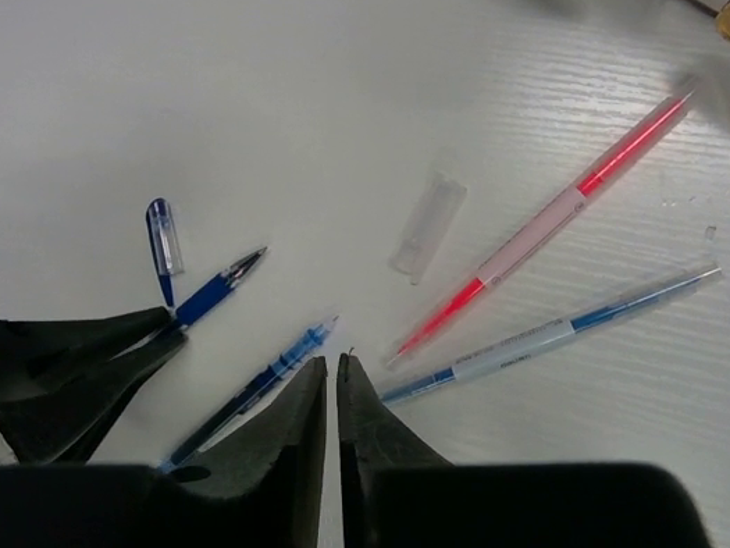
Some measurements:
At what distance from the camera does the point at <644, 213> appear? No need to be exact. 8 in or so.
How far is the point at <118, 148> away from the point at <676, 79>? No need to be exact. Somewhere around 10 in.
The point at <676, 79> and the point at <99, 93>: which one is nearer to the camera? The point at <676, 79> is closest.
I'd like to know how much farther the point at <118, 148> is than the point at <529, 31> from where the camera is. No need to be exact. Looks like 2 in.
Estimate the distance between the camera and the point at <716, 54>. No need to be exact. It's roughly 8 in from the lens.
